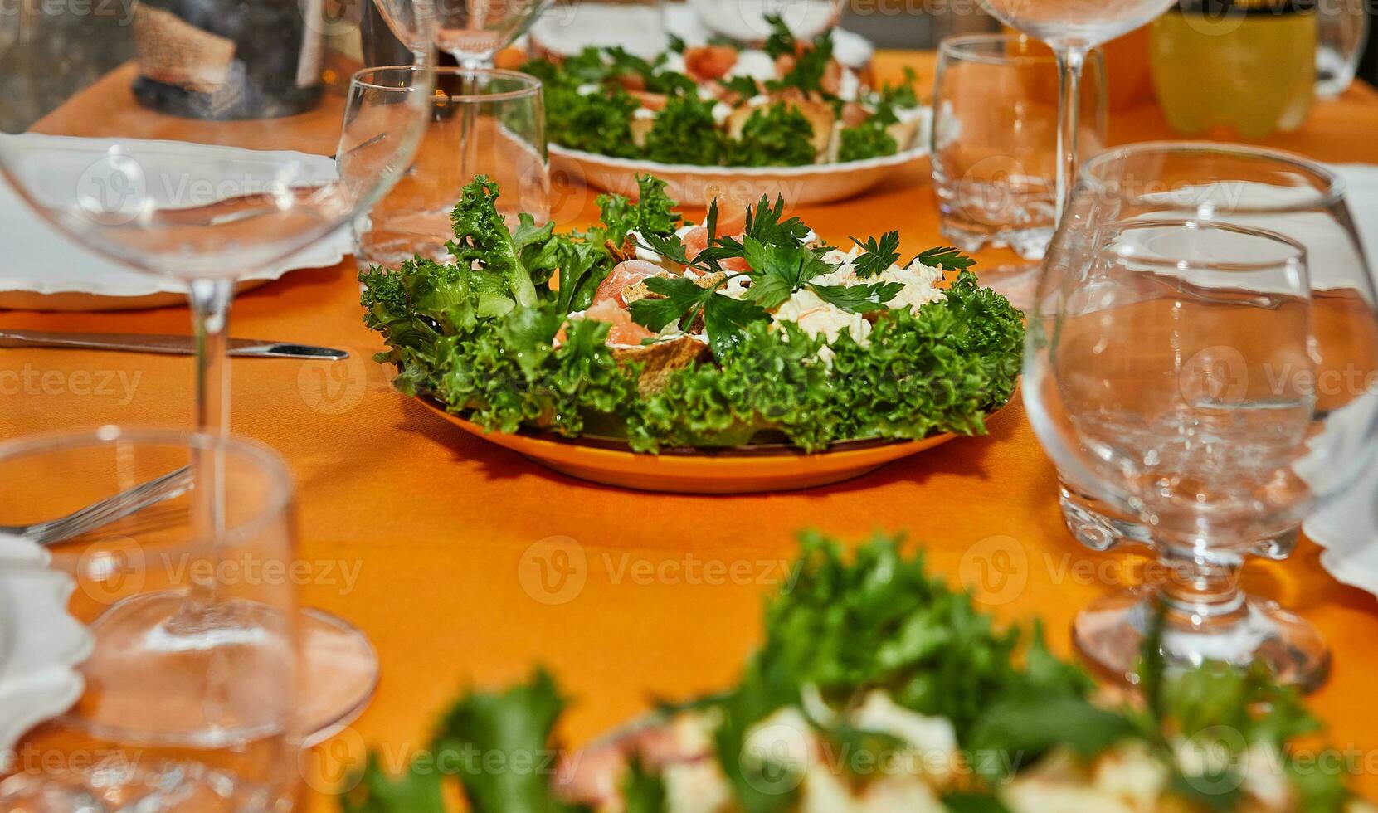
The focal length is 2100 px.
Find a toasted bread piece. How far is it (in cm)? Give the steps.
Position in the image: (660, 360)
Edges: (617, 362), (707, 348)
Apparent size = sqrt((707 - 617)^2 + (362 - 348)^2) = 91 px
True size ≈ 4.2 cm
Distance = focal length * true size / apparent size = 2100 * 4.2 / 91 = 96.9 cm
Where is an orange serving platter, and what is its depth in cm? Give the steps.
Position in the image: (698, 460)
Edges: (416, 398), (954, 435)
Apparent size = sqrt((954 - 416)^2 + (435 - 398)^2) = 539 px
True size ≈ 24.5 cm
Distance = focal length * true size / apparent size = 2100 * 24.5 / 539 = 95.5 cm
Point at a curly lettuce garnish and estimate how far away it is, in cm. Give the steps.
Position in the image: (702, 397)
Edges: (365, 309), (1015, 364)
Apparent size = sqrt((1015 - 365)^2 + (364 - 309)^2) = 652 px
True size ≈ 29.9 cm
Distance = focal length * true size / apparent size = 2100 * 29.9 / 652 = 96.3 cm
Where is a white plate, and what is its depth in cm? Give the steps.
Position in the image: (737, 177)
Edges: (552, 168), (919, 160)
Apparent size = sqrt((919 - 552)^2 + (168 - 160)^2) = 367 px
True size ≈ 25.1 cm
Distance = focal length * true size / apparent size = 2100 * 25.1 / 367 = 143.6 cm
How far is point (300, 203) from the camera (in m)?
0.82
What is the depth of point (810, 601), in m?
0.76
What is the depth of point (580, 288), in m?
1.06
